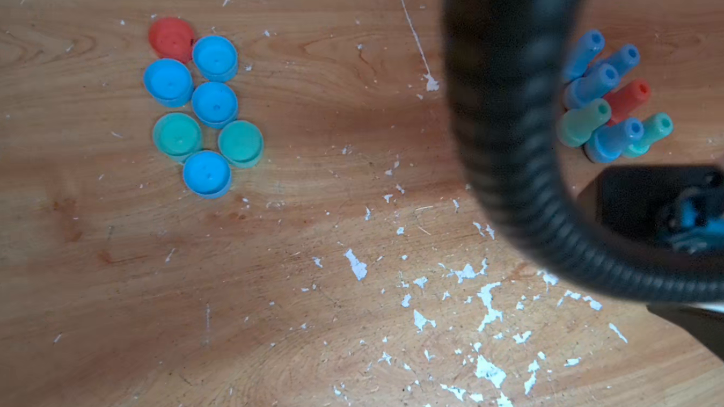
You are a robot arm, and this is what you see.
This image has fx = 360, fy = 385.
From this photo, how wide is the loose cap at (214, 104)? Best guess: 0.026m.
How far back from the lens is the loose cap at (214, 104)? 0.225m.
